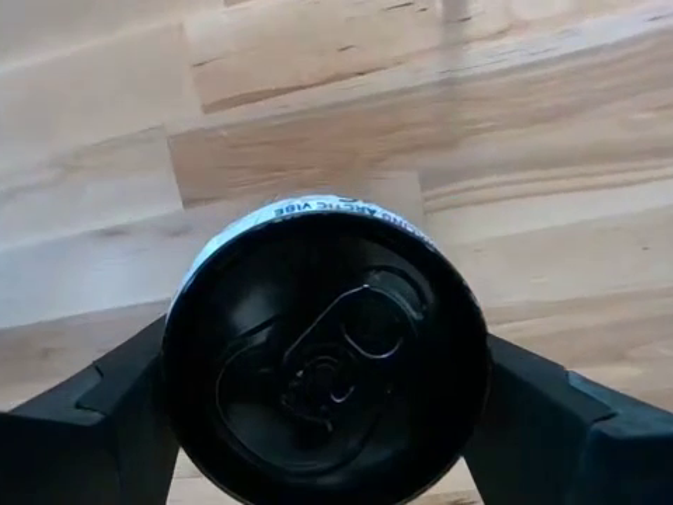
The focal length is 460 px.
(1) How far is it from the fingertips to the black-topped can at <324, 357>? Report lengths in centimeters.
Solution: That's about 2.5 cm.
